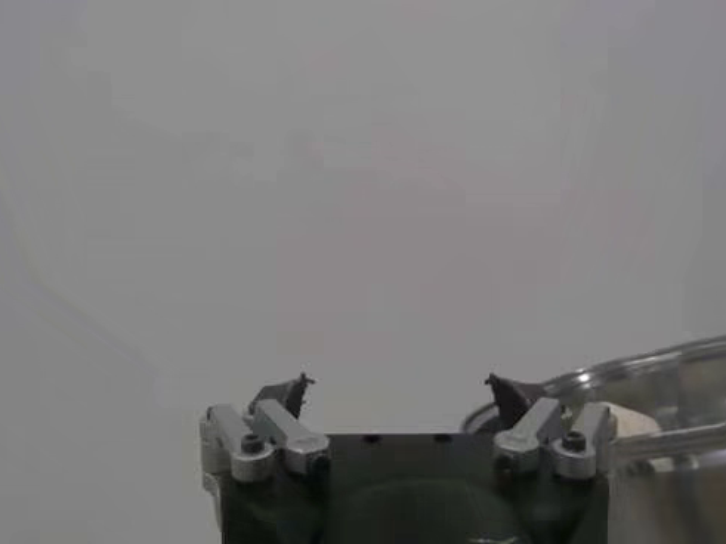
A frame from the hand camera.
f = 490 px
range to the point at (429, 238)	569 millimeters
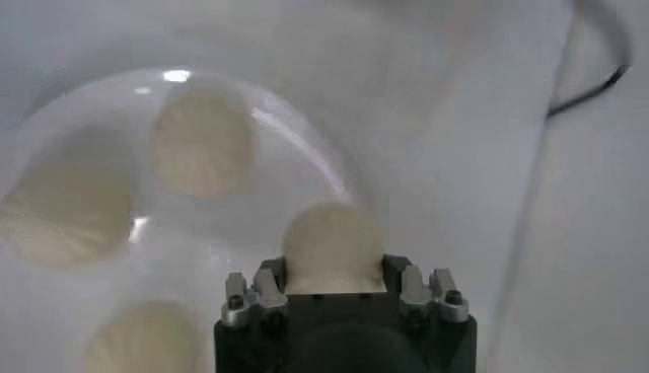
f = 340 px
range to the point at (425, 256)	346 millimeters
